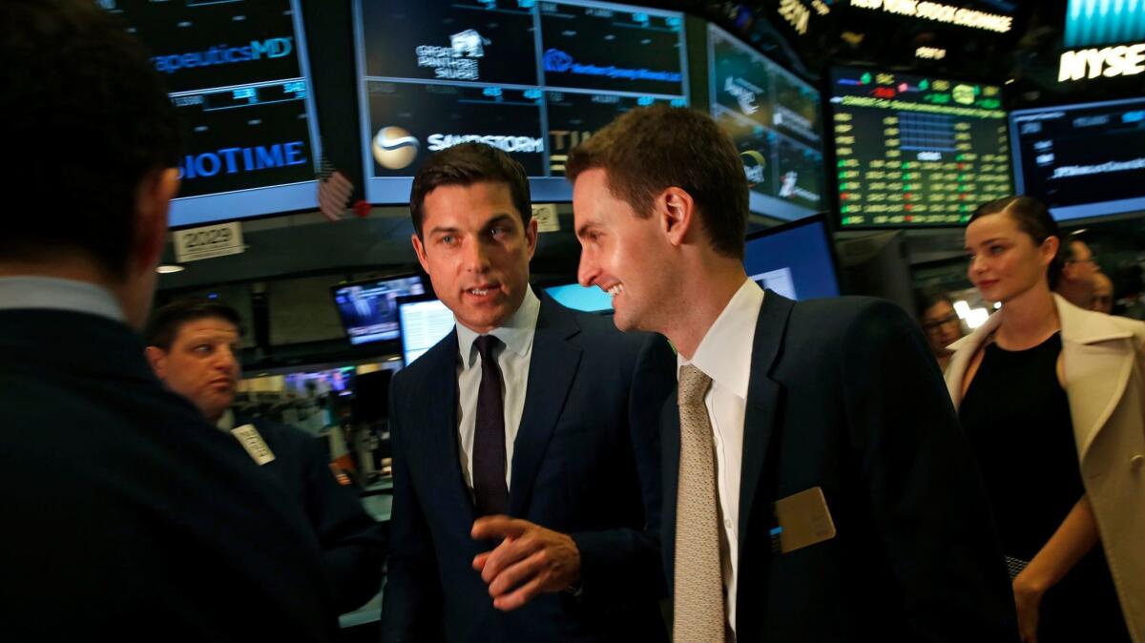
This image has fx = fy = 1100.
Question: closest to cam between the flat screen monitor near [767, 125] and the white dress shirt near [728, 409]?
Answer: the white dress shirt

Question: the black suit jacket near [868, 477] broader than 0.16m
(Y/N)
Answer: Y

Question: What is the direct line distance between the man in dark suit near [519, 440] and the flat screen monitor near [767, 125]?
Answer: 2.34m

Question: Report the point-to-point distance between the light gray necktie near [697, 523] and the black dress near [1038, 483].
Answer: 0.83m

